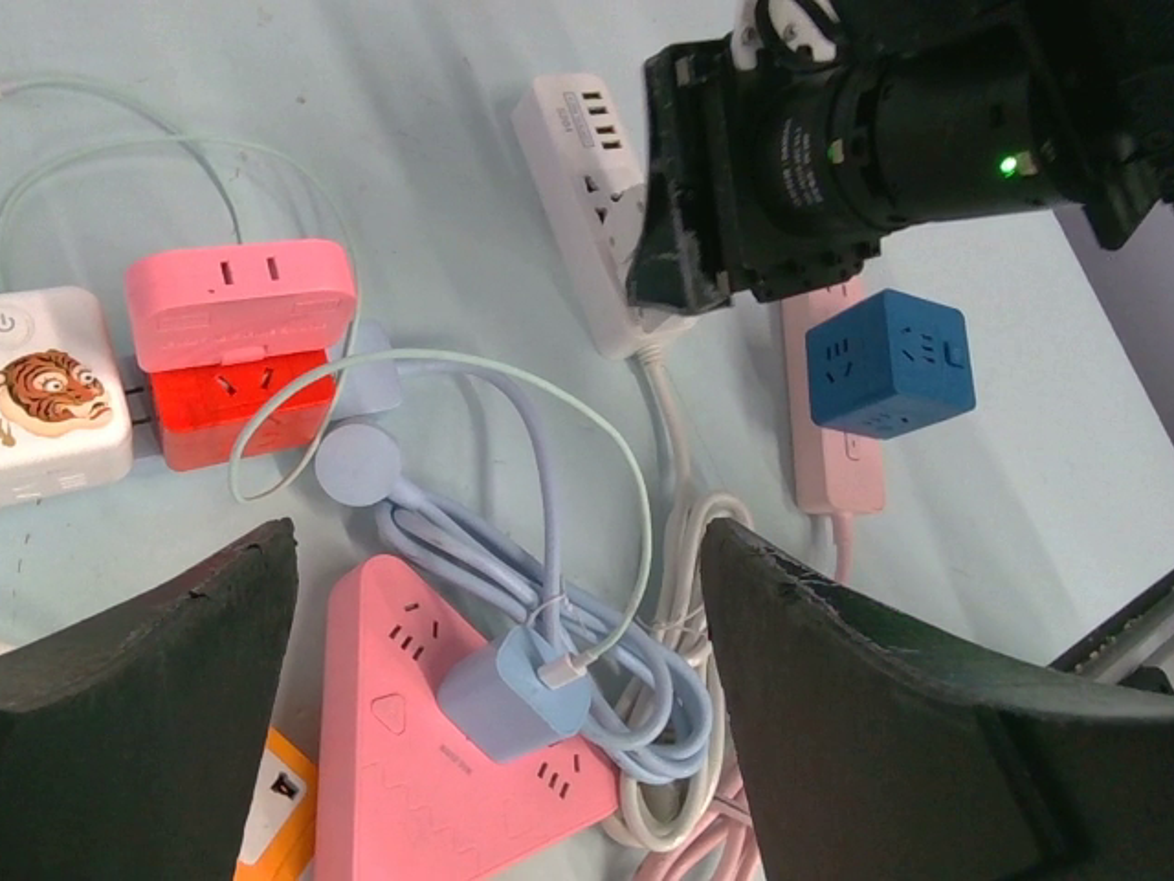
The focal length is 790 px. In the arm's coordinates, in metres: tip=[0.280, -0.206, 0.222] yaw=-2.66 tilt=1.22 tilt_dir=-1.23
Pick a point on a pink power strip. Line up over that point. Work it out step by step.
Pink power strip: pixel (433, 812)
Spot straight below the gripper: (328, 628)
Error right in the picture ≈ 0.037 m
Error up in the picture ≈ -0.067 m
Picture right, in the arm's axes = (cos(yaw), sin(yaw)) = (cos(-2.66), sin(-2.66)) = (-0.886, -0.463)
Picture up, in the arm's axes = (-sin(yaw), cos(yaw)) = (0.463, -0.886)
Move = error right · picture right + error up · picture up = 0.037 · (-0.886, -0.463) + (-0.067) · (0.463, -0.886) = (-0.064, 0.042) m
New position = tip + move = (0.280, -0.206) + (-0.064, 0.042) = (0.216, -0.164) m
Distance to move = √((-0.064)² + 0.042²) = 0.077 m
Already lined up (within 0.02 m)? 0.077 ≥ 0.02, so no
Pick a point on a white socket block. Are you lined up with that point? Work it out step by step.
White socket block: pixel (6, 353)
Spot straight below the gripper: (328, 628)
Error right in the picture ≈ -0.116 m
Error up in the picture ≈ 0.074 m
Picture right, in the arm's axes = (cos(yaw), sin(yaw)) = (cos(-2.66), sin(-2.66)) = (-0.886, -0.463)
Picture up, in the arm's axes = (-sin(yaw), cos(yaw)) = (0.463, -0.886)
Move = error right · picture right + error up · picture up = -0.116 · (-0.886, -0.463) + 0.074 · (0.463, -0.886) = (0.137, -0.012) m
New position = tip + move = (0.280, -0.206) + (0.137, -0.012) = (0.417, -0.218) m
Distance to move = √(0.137² + (-0.012)²) = 0.138 m
Lined up (within 0.02 m)? 0.138 ≥ 0.02, so no
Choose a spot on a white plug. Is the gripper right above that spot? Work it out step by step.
White plug: pixel (584, 164)
Spot straight below the gripper: (328, 628)
Error right in the picture ≈ 0.118 m
Error up in the picture ≈ 0.250 m
Picture right, in the arm's axes = (cos(yaw), sin(yaw)) = (cos(-2.66), sin(-2.66)) = (-0.886, -0.463)
Picture up, in the arm's axes = (-sin(yaw), cos(yaw)) = (0.463, -0.886)
Move = error right · picture right + error up · picture up = 0.118 · (-0.886, -0.463) + 0.250 · (0.463, -0.886) = (0.011, -0.276) m
New position = tip + move = (0.280, -0.206) + (0.011, -0.276) = (0.291, -0.482) m
Distance to move = √(0.011² + (-0.276)²) = 0.276 m
Lined up (within 0.02 m)? 0.276 ≥ 0.02, so no
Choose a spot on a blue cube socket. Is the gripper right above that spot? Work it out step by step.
Blue cube socket: pixel (892, 384)
Spot straight below the gripper: (328, 628)
Error right in the picture ≈ 0.263 m
Error up in the picture ≈ 0.123 m
Picture right, in the arm's axes = (cos(yaw), sin(yaw)) = (cos(-2.66), sin(-2.66)) = (-0.886, -0.463)
Picture up, in the arm's axes = (-sin(yaw), cos(yaw)) = (0.463, -0.886)
Move = error right · picture right + error up · picture up = 0.263 · (-0.886, -0.463) + 0.123 · (0.463, -0.886) = (-0.176, -0.231) m
New position = tip + move = (0.280, -0.206) + (-0.176, -0.231) = (0.104, -0.437) m
Distance to move = √((-0.176)² + (-0.231)²) = 0.290 m
Lined up (within 0.02 m)? 0.290 ≥ 0.02, so no
